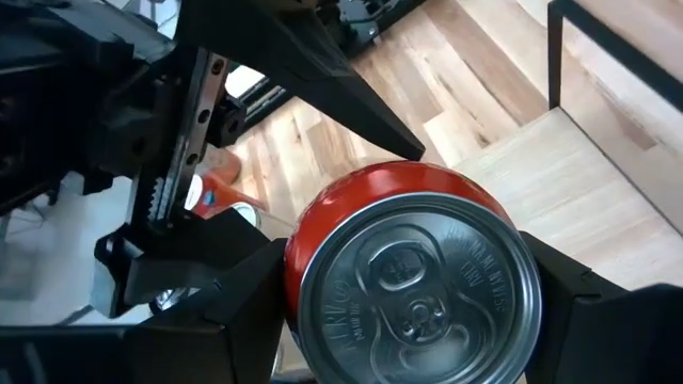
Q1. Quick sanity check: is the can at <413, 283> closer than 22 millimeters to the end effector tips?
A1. No

